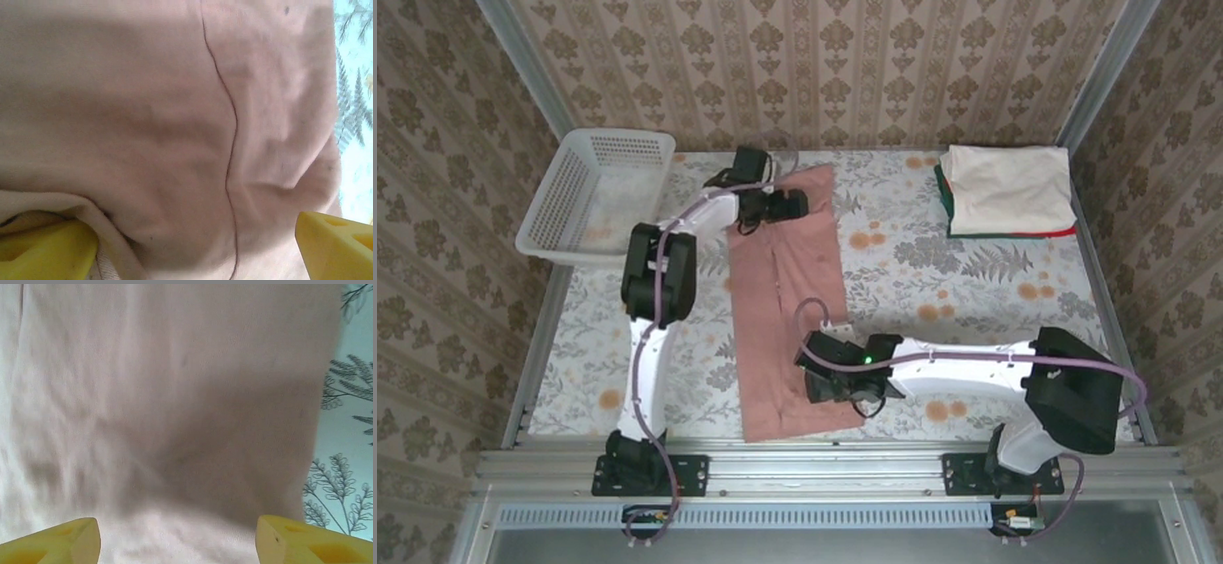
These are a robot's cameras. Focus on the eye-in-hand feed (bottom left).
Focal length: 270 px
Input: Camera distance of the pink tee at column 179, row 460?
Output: 13.2 centimeters
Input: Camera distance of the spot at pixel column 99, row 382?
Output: 13.2 centimeters
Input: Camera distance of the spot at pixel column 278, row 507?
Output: 12.8 centimeters
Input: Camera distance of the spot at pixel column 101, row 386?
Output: 13.2 centimeters
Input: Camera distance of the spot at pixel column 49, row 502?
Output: 14.3 centimeters
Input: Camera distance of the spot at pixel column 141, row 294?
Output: 12.5 centimeters
